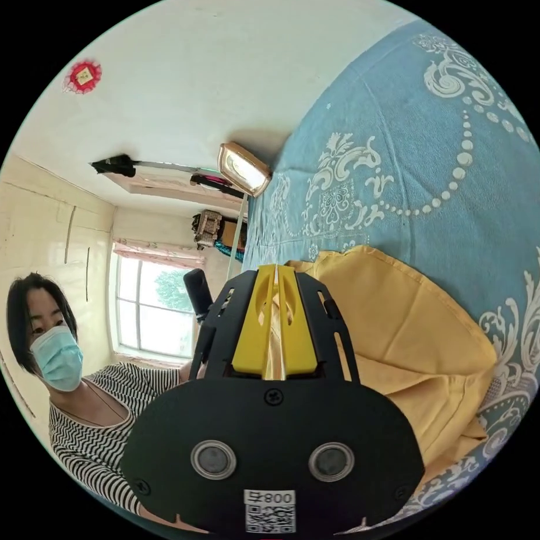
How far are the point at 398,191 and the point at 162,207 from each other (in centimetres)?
342.2

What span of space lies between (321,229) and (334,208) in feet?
0.181

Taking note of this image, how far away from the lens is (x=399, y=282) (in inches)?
6.16

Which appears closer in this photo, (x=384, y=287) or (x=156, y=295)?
(x=384, y=287)

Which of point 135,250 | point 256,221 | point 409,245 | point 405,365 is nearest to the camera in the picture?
point 405,365

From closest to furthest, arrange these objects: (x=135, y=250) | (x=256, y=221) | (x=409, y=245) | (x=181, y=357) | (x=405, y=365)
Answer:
(x=405, y=365) → (x=409, y=245) → (x=256, y=221) → (x=135, y=250) → (x=181, y=357)

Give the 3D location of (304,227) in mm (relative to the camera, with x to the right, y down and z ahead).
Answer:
(95, -117, 436)

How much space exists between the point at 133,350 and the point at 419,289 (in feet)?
17.328

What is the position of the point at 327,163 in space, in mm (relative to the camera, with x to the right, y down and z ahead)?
(145, -269, 348)

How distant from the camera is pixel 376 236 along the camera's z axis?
20.6 cm

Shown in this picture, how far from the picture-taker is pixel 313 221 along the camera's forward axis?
39.4cm

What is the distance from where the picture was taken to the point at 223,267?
3.542m

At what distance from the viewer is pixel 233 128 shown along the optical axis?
665 mm

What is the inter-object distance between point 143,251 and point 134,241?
0.302 metres

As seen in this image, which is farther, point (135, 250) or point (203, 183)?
point (135, 250)

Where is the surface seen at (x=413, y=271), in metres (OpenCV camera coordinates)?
(0.163, 0.002, 0.143)

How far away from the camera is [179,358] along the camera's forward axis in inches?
140.57

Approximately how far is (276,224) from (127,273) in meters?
4.108

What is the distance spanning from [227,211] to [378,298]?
8.558 ft

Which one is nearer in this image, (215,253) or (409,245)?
(409,245)

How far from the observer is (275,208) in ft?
2.381

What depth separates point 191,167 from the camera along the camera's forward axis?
113.6 cm

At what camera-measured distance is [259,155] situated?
0.876 metres
